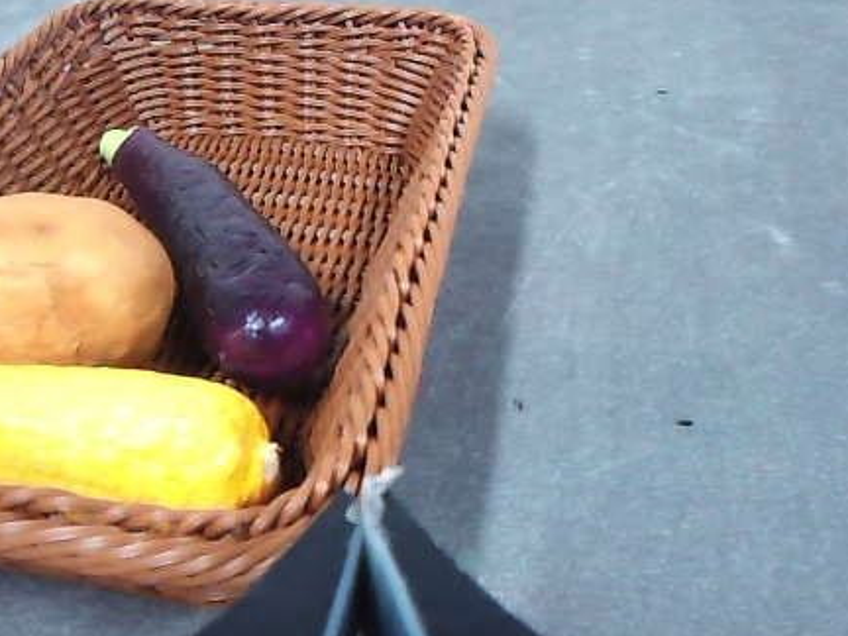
Q: Which of the purple vegetable at (252, 295) or the potato at (30, 275) would come nearer the other if slid rightward in the camera's view? Format: JSON
A: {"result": "the potato"}
Q: Of the two upright gridlines in a rule-of-thirds overlay, which one, right or left, is more distant from the yellow corn cob at (148, 436)? Format: JSON
A: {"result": "right"}
Q: Which way, right or left in the camera's view, would the potato at (30, 275) move if kicked on the side turned toward the purple vegetable at (252, 295)? Format: JSON
A: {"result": "left"}
